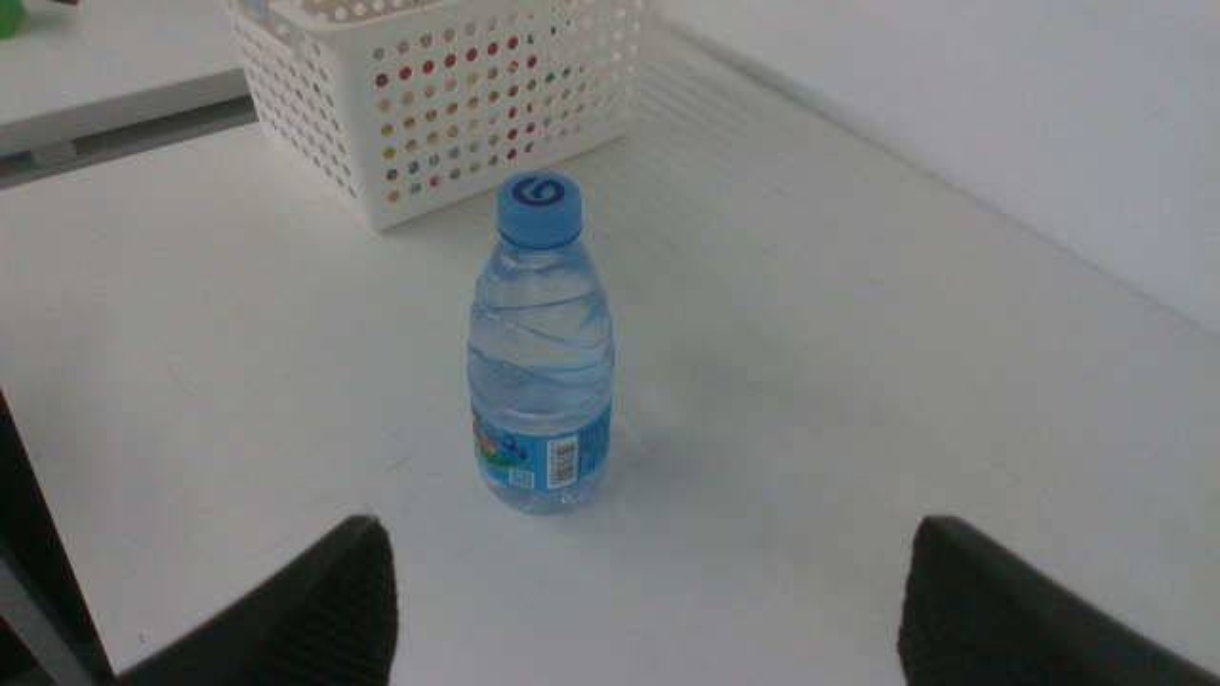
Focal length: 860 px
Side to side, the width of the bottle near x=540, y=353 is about 2.4 inches.
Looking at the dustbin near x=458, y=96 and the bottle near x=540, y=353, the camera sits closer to the bottle.
